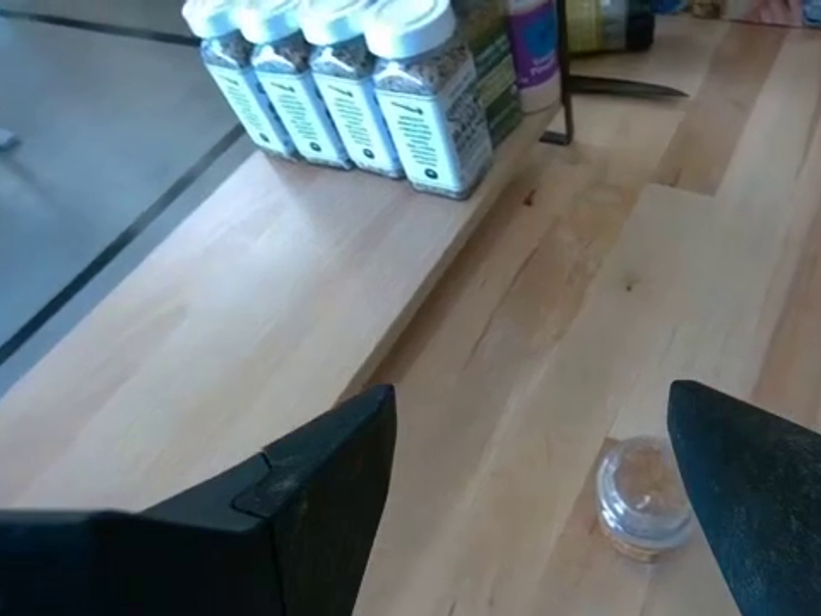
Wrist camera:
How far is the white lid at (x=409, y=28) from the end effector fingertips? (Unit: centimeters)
22.0 cm
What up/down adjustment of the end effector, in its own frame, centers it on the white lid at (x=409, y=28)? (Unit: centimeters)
Up: 9.3 cm
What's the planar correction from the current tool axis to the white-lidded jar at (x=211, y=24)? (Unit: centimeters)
Left: 16.3 cm; up: 10.3 cm
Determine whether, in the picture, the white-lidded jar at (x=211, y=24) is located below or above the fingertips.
Above
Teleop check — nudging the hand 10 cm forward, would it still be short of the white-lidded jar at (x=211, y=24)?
Yes
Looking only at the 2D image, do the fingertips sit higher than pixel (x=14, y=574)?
Yes
